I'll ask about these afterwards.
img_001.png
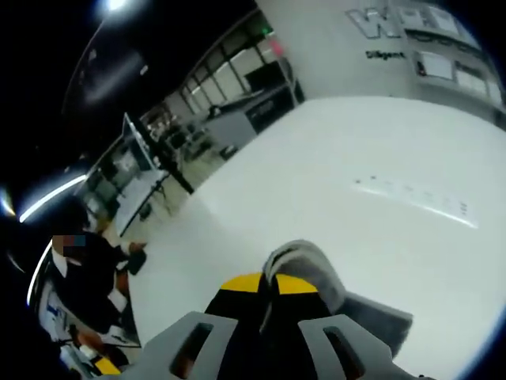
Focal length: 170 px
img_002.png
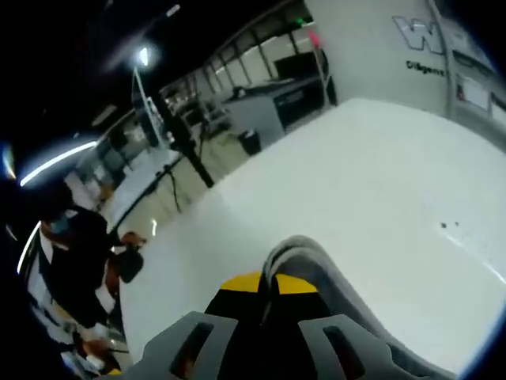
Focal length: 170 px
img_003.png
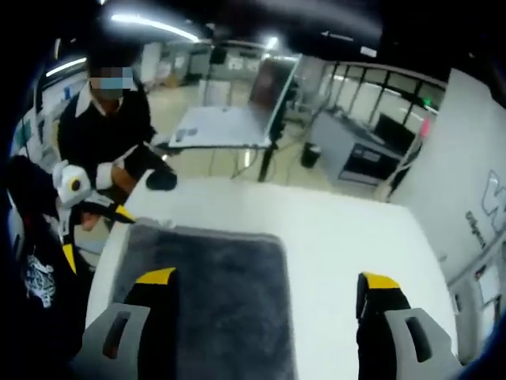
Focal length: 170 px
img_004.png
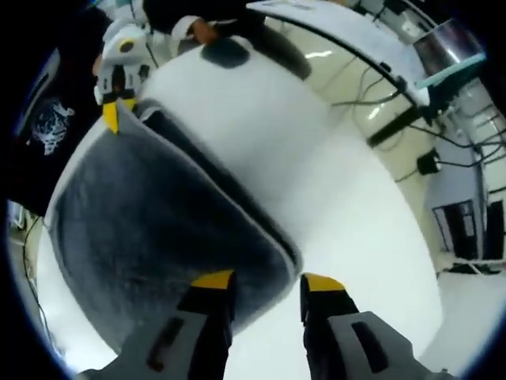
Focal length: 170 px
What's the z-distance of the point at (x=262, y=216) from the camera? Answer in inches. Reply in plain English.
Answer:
Roughly 7.0in from the viewpoint.
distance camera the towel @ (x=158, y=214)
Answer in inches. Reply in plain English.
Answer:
Maybe 6.0in.
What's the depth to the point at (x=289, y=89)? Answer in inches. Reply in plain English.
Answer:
I'd say 8.6in.
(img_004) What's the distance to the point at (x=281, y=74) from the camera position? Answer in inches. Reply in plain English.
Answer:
The point at (x=281, y=74) sits about 8.8in away.
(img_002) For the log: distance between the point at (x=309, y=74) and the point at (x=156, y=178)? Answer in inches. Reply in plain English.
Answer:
Estimated: 97.9in.
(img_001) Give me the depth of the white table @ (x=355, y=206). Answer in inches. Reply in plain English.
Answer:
9.5in.
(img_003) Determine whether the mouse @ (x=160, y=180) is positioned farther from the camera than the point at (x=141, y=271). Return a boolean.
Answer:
true
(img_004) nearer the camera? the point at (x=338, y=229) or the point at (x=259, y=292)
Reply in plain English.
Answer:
The point at (x=259, y=292), I think.
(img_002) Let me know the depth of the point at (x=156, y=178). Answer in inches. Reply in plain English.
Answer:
Estimated at 12.5in.
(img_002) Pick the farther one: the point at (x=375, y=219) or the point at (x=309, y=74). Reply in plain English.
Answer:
The farther one is the point at (x=309, y=74).
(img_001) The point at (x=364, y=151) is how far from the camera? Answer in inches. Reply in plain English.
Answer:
Looks like 12.7in.
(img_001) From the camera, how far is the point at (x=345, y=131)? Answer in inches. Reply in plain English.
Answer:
Maybe 16.4in.
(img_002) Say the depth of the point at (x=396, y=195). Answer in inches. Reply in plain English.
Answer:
8.4in or so.
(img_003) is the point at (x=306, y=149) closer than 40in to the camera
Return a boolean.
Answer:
false
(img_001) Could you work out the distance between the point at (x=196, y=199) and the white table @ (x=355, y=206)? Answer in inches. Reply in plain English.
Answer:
Approximately 17.5in.
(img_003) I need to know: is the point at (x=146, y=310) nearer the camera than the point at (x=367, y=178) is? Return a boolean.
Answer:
true
